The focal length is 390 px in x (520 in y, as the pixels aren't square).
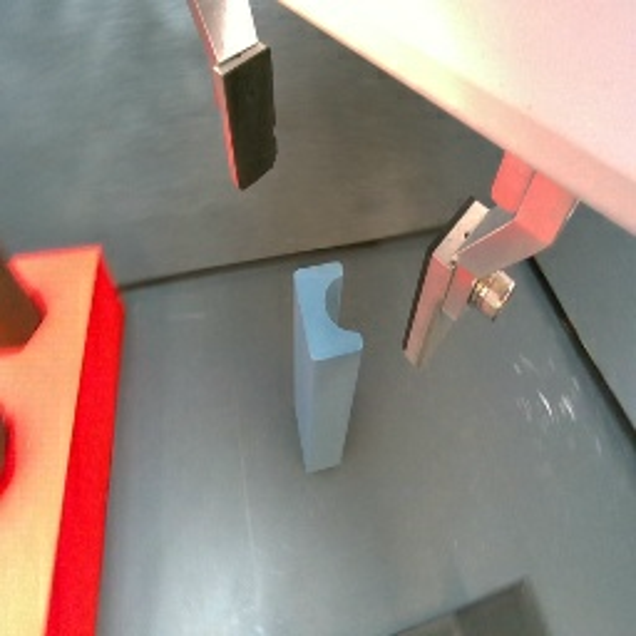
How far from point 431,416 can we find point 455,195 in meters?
0.152

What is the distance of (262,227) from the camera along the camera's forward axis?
11.99 inches

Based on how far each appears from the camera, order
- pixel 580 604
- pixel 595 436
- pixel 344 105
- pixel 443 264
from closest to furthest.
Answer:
pixel 443 264, pixel 580 604, pixel 595 436, pixel 344 105

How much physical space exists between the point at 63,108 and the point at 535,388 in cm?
36.3

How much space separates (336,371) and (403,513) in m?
0.103

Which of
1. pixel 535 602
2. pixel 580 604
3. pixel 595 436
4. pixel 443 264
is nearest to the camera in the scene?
pixel 443 264

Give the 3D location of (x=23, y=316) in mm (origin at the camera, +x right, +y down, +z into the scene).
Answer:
(-159, -1, 213)

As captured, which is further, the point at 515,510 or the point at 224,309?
the point at 224,309

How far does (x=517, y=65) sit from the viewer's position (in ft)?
0.207

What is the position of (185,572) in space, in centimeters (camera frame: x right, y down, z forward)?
(-7.0, 10.6, 21.4)

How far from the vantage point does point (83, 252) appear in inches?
9.89

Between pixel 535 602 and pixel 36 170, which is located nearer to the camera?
pixel 535 602

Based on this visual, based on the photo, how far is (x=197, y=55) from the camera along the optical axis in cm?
27.8

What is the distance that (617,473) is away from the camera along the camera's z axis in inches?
9.66

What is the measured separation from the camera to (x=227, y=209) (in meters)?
0.298

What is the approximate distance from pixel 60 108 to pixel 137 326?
12.5 cm

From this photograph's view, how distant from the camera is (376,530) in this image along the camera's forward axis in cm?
22.6

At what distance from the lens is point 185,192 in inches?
11.46

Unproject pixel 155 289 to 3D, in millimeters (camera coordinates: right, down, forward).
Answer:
(-121, -17, 303)

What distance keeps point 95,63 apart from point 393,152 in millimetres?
224

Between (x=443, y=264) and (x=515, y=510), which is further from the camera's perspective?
(x=515, y=510)

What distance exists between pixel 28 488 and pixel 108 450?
0.056 metres

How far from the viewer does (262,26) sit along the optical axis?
11.09 inches
